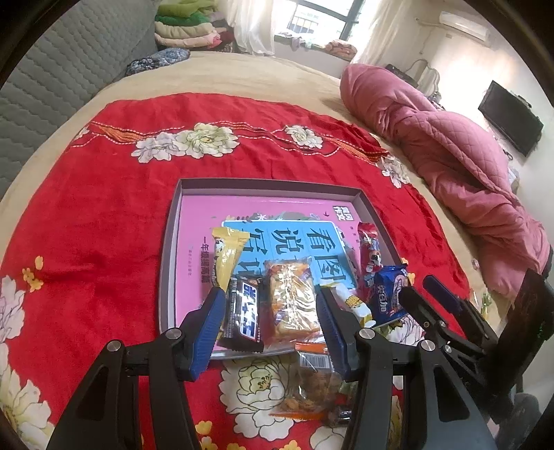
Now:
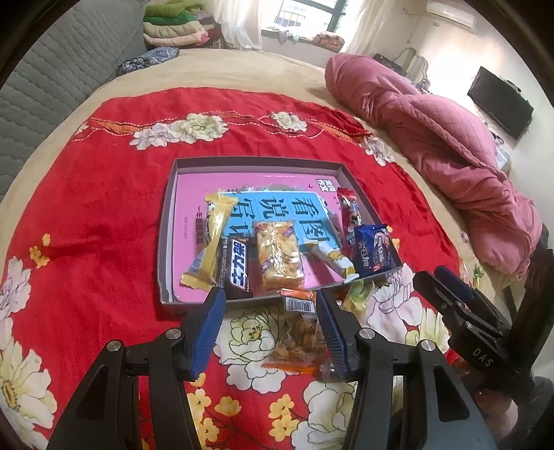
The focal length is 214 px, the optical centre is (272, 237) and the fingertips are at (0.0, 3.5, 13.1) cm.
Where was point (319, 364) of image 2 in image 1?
[328, 411]
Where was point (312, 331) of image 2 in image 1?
[325, 385]
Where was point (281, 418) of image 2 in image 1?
out of view
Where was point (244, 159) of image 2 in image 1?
[256, 181]
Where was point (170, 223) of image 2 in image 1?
[172, 255]
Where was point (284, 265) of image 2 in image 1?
[298, 315]
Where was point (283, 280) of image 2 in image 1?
[297, 332]
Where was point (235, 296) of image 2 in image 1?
[244, 347]
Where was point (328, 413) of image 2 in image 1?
out of view
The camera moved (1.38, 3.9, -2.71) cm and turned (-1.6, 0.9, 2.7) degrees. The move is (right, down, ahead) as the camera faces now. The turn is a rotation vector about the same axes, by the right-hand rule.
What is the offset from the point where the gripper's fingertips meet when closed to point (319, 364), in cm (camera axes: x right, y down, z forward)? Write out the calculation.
Same point in image 1: (328, 411)
Lens distortion: too large to triangulate
Estimated depth ≈ 19.6 cm
Right of the camera ≈ 5.0 cm
Down from the camera ≈ 13.6 cm
Offset = (right, down, depth) - fingertips = (5.0, 13.6, 19.6) - (0.0, 3.5, 13.1) = (5.0, 10.1, 6.5) cm
If I closed now, would that point be between the fingertips? no
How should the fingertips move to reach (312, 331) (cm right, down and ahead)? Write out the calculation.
Same point in image 1: (325, 385)
Lens distortion: too large to triangulate
Estimated depth ≈ 18.5 cm
Right of the camera ≈ 3.7 cm
Down from the camera ≈ 8.8 cm
Offset = (right, down, depth) - fingertips = (3.7, 8.8, 18.5) - (0.0, 3.5, 13.1) = (3.7, 5.3, 5.4) cm
If I closed now, would that point be between the fingertips? no
